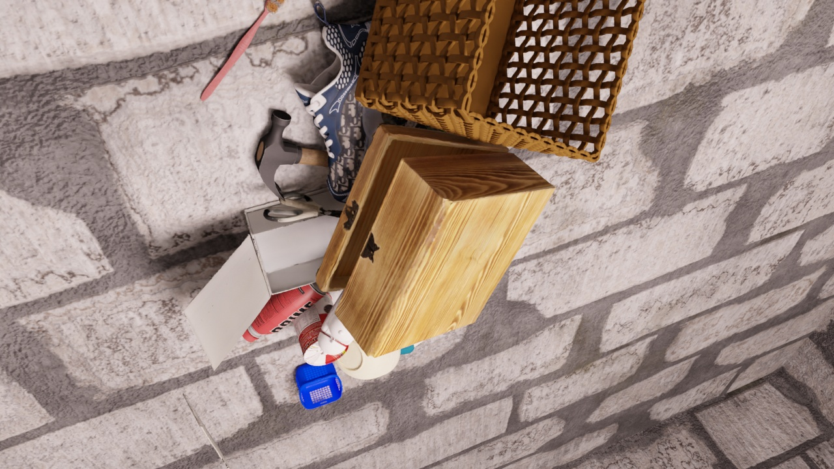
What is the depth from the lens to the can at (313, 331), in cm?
113.8
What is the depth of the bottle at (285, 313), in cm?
110.1
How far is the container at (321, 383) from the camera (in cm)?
133.6
